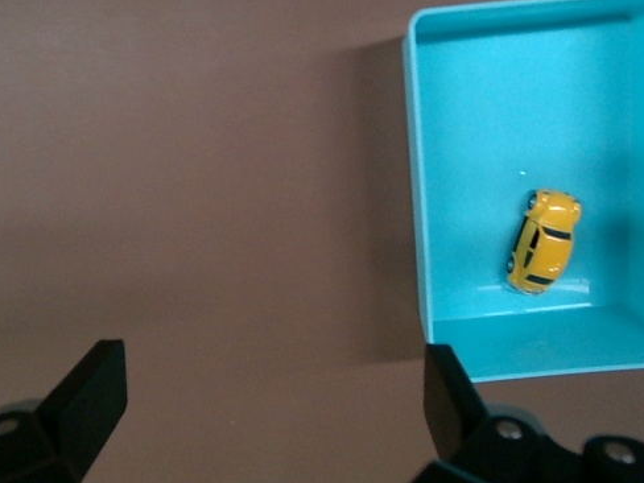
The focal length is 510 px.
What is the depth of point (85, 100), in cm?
51.1
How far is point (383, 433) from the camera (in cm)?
57.1
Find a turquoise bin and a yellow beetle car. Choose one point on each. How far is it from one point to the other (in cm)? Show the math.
Turquoise bin: at (578, 94), depth ≈ 50.4 cm
Yellow beetle car: at (537, 263), depth ≈ 50.7 cm
Gap in the image plane ≈ 17.3 cm
Depth gap = 50.7 - 50.4 = 0.3 cm
Straight-line distance = √(gap in the image plane² + depth gap²) = √(17.3² + 0.3²) = 17.3 cm
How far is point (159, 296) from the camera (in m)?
0.546
